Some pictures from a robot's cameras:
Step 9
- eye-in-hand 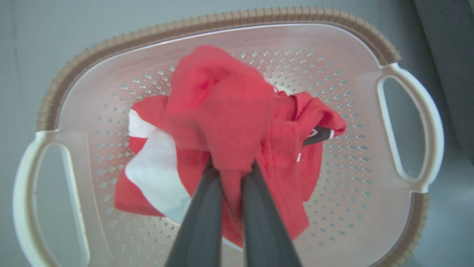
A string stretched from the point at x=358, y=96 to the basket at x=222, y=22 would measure 16.2 centimetres.
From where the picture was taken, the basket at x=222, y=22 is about 14.1 centimetres away.
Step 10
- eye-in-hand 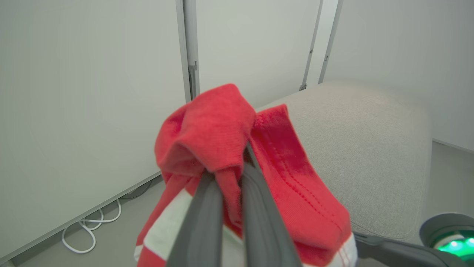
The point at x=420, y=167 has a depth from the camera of 42.4 centimetres.
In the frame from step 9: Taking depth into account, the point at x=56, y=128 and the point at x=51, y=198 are 25.2 centimetres apart.
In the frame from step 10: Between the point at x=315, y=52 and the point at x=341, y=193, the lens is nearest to the point at x=341, y=193.
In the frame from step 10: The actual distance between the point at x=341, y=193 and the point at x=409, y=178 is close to 18.3 centimetres.
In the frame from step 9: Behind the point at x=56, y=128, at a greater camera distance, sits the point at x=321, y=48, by 6.1 centimetres.
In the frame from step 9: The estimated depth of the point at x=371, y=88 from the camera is 17.8 centimetres.
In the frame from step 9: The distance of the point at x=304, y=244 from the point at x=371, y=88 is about 18.1 centimetres.
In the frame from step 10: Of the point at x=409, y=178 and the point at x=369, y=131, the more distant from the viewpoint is the point at x=369, y=131.
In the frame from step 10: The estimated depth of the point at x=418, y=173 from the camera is 40.8 centimetres.
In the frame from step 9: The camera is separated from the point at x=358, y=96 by 19.4 centimetres.
